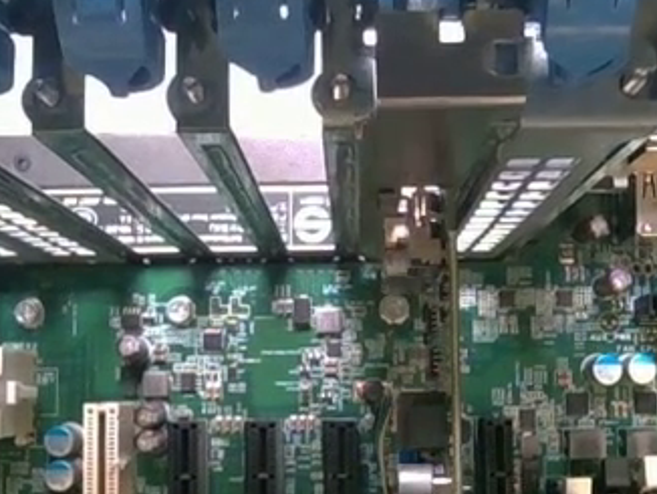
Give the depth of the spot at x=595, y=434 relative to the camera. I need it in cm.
about 21 cm
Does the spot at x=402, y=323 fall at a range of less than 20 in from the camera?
yes
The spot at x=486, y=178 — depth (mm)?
about 136 mm
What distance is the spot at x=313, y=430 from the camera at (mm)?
about 213 mm
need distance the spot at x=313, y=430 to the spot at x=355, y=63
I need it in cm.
about 13 cm
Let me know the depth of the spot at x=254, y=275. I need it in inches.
about 9 in
